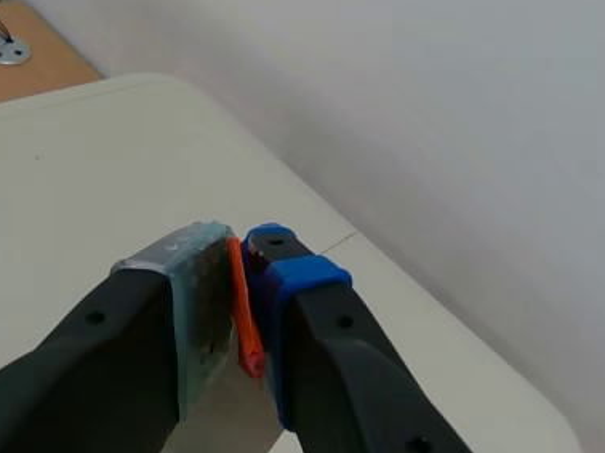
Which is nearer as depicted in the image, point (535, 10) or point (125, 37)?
point (535, 10)

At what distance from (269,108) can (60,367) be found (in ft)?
2.410

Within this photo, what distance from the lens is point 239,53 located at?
2.583 feet

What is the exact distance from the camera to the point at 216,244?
0.119 m

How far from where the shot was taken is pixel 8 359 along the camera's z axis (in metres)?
0.391

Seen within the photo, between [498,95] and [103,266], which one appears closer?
[103,266]

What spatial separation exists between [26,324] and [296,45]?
456 millimetres

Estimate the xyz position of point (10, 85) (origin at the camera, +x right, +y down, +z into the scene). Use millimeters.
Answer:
(-420, -203, 895)

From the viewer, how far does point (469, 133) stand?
0.642 meters

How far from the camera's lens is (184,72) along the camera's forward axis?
2.822 ft

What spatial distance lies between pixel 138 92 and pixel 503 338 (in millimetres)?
477

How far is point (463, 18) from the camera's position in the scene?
601 mm

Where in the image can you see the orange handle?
[242, 314]

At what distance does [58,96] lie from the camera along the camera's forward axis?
569mm

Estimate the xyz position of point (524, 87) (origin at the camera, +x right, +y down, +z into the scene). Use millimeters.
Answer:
(208, -131, 590)

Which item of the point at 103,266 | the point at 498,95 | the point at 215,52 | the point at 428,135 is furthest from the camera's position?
the point at 215,52

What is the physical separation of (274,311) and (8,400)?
46mm

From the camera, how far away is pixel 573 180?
594 millimetres
